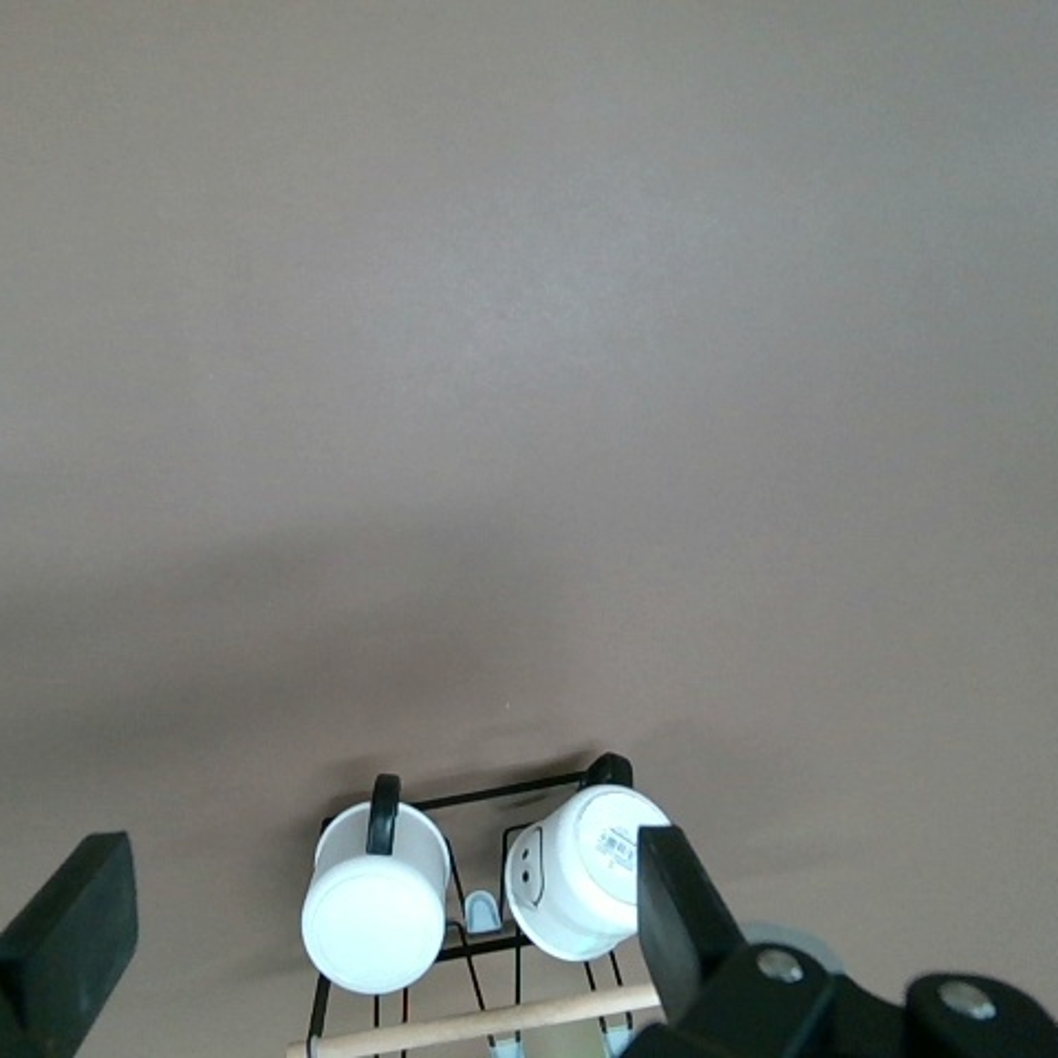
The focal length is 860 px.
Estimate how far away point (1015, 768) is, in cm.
66.2
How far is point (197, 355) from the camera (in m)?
0.597
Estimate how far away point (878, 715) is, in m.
0.652
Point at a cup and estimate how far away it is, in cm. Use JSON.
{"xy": [373, 913], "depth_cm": 51.2}
